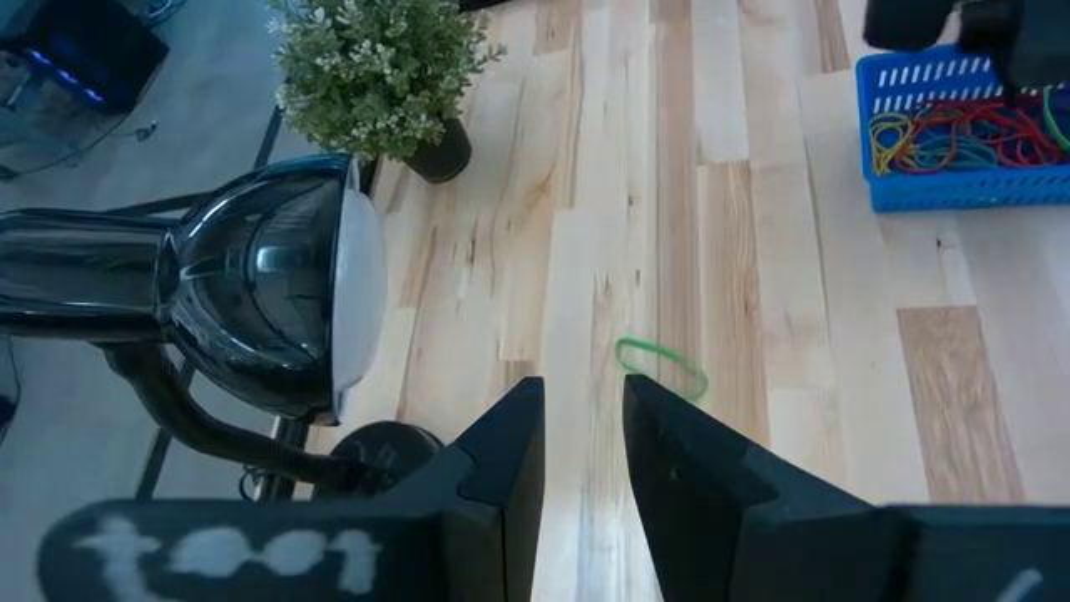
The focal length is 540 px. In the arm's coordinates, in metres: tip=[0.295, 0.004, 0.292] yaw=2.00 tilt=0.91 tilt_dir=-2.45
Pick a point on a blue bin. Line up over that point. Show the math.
Blue bin: pixel (905, 77)
Where the gripper would land: (701, 548)
Gap right in the image ≈ 0.200 m
Gap up in the image ≈ 0.310 m
Image right, in the arm's axes = (cos(yaw), sin(yaw)) = (cos(2.00), sin(2.00)) = (-0.416, 0.909)
Image up, in the arm's axes = (-sin(yaw), cos(yaw)) = (-0.909, -0.416)
Move = gap right × image right + gap up × image up = 0.200 × (-0.416, 0.909) + 0.310 × (-0.909, -0.416) = (-0.365, 0.053) m
Target = tip + move = (0.295, 0.004) + (-0.365, 0.053) = (-0.070, 0.057) m
Length of the move = √((-0.365)² + 0.053²) = 0.369 m
Lined up already (within 0.02 m)? 0.369 ≥ 0.02, so no
